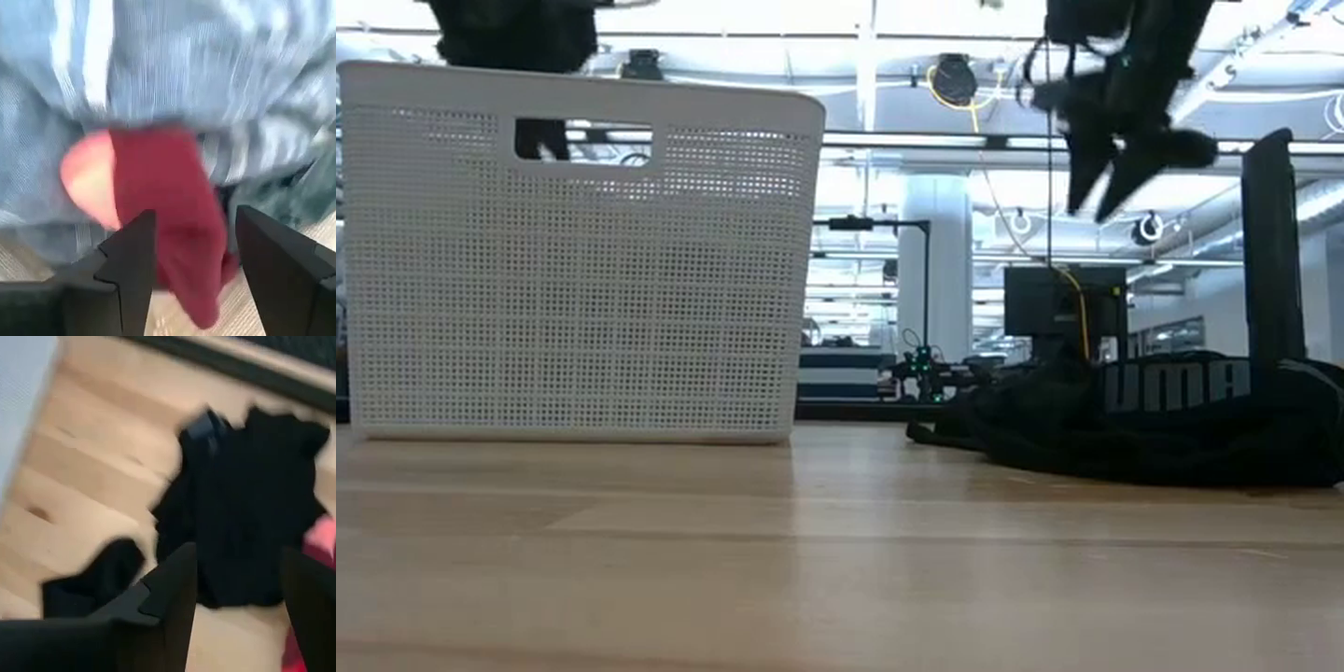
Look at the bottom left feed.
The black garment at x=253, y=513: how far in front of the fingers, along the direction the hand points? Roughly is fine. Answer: about 15 centimetres
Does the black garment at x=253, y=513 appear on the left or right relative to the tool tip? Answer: right
